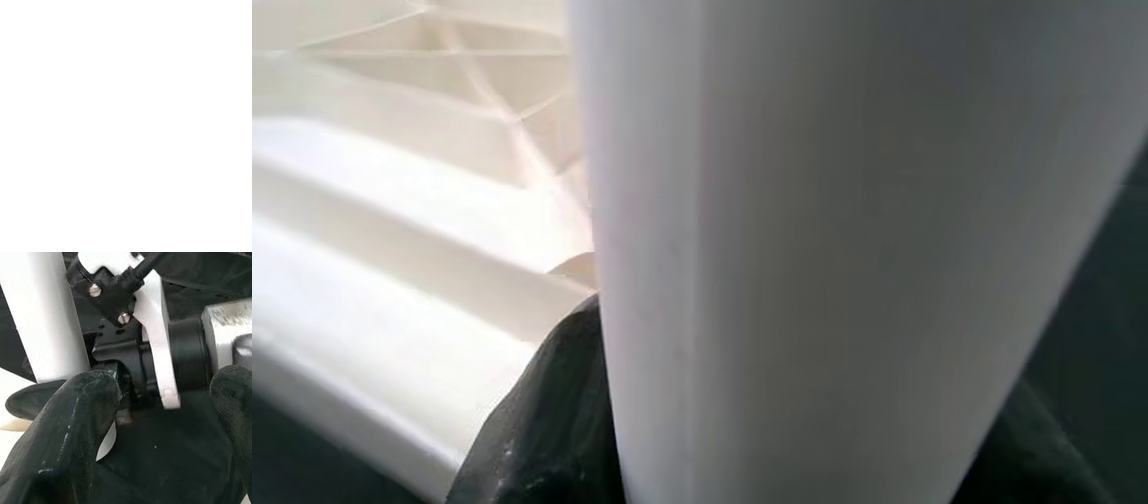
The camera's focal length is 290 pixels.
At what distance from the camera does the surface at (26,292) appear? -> 16.1 centimetres
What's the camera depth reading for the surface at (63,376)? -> 18.9 centimetres
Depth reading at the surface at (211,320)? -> 16.9 centimetres
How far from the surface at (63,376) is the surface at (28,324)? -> 4.0 centimetres
